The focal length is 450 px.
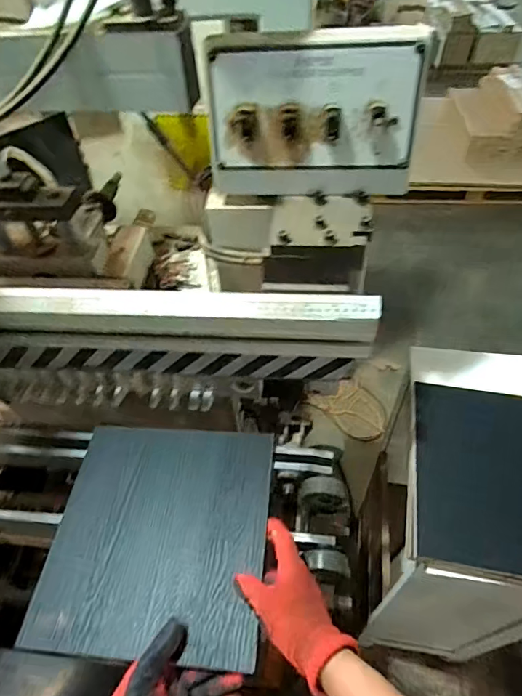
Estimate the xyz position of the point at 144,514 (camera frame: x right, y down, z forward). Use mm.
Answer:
(-153, 218, 591)

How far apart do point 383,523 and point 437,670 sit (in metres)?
0.586

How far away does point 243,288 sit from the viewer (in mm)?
628

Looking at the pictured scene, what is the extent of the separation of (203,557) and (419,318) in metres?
1.853

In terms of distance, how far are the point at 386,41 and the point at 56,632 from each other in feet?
2.367

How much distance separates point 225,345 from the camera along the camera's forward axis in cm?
58.4

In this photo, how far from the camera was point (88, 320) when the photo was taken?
55.7 centimetres

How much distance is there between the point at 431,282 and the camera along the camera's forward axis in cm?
214.4

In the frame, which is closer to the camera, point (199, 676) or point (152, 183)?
point (199, 676)

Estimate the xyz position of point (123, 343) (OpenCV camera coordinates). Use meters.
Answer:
(-0.182, -0.006, 0.600)

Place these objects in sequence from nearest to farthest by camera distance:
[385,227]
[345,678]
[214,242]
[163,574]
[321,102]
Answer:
[345,678], [321,102], [163,574], [214,242], [385,227]

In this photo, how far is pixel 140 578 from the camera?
538 mm

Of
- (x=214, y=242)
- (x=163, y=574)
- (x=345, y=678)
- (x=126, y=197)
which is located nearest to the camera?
(x=345, y=678)

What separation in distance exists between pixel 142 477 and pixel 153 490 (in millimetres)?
24

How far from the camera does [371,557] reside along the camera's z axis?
1094 millimetres

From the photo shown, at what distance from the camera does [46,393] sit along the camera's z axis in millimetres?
746

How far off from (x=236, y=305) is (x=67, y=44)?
1.077 feet

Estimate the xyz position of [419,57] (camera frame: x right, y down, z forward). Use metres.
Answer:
(0.157, -0.288, 0.447)

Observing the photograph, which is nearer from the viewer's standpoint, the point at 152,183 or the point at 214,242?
the point at 214,242

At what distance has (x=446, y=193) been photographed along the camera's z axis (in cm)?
248.8

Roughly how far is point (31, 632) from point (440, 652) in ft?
3.145

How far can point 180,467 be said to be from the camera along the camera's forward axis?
24.84 inches

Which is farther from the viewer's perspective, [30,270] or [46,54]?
[30,270]
